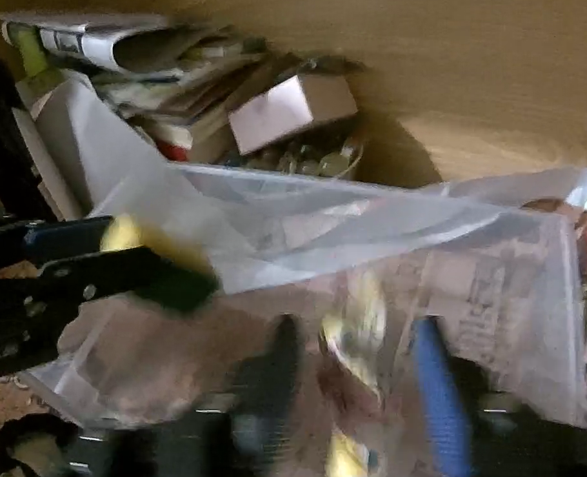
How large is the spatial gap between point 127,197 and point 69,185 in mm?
92

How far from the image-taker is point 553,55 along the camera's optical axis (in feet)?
0.65

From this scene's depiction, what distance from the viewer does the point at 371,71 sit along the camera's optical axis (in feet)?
0.94

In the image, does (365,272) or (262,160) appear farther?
(262,160)

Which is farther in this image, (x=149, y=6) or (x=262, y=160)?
(x=149, y=6)

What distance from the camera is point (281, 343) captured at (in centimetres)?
10.7

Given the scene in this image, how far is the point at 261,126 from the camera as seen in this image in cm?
28.1

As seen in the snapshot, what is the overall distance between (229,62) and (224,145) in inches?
2.56

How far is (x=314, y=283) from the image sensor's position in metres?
0.25

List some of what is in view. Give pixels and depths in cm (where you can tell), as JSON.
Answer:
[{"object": "clear bag", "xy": [342, 217]}, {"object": "yellow sponge", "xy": [126, 233], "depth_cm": 17.0}]

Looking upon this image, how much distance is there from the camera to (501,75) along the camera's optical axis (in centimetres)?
22.9

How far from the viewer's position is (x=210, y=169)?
23.4 cm

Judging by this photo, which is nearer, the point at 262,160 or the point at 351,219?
the point at 351,219

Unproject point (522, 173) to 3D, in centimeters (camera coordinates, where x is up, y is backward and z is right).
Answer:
(5.0, -26.5, 17.2)

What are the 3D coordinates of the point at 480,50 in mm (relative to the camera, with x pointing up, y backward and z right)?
(129, -226, 122)

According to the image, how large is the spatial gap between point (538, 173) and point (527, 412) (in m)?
0.23

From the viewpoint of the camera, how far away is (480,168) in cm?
28.6

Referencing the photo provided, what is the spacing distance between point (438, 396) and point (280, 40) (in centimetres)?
30.9
